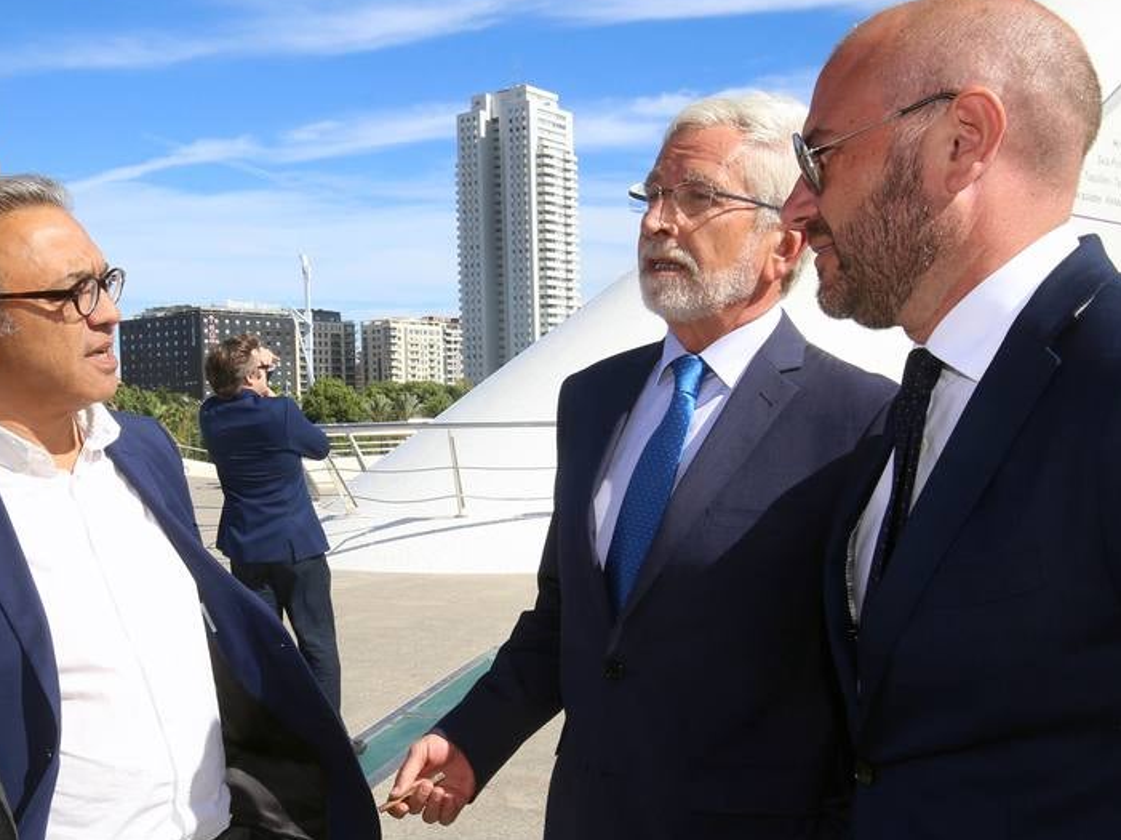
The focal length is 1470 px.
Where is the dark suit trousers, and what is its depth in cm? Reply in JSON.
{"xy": [301, 612], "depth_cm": 423.1}
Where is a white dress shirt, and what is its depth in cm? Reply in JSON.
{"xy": [112, 664], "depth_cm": 151.2}
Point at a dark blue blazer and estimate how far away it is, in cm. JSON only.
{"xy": [693, 684], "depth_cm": 151.0}
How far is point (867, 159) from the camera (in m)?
1.286
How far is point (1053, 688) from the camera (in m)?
1.071
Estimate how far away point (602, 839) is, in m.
1.540
